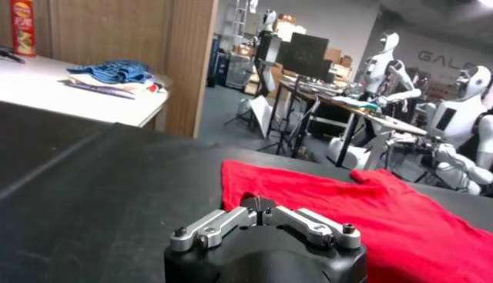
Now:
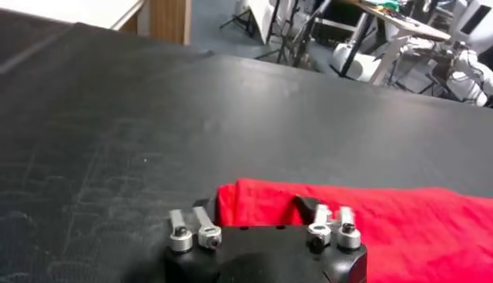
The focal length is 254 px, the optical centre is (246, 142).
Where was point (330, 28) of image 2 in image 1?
[324, 125]
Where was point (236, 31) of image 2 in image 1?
[239, 127]
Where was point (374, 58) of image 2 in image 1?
[365, 150]
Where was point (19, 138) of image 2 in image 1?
[72, 203]
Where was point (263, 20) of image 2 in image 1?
[263, 118]
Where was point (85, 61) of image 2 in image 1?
[120, 150]
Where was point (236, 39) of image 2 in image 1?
[239, 134]
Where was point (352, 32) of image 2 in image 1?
[344, 128]
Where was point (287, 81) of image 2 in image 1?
[278, 167]
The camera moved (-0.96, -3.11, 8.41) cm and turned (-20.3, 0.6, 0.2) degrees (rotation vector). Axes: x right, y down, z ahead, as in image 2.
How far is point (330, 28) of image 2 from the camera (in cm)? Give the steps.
Match in image 1: (324, 125)
Lens distortion: small
Without the rotation = (324, 125) rotated by (20.3, -0.6, -0.2) degrees = (328, 28)
Shift in x = 328 - 330 = -2 px, too small to triangulate
Depth ≈ 351.6 cm
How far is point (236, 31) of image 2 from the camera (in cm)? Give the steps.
Match in image 1: (239, 127)
Lens distortion: small
Without the rotation = (239, 127) rotated by (20.3, -0.6, -0.2) degrees = (235, 31)
Shift in x = 235 - 236 = -1 px, too small to triangulate
Depth ≈ 302.3 cm
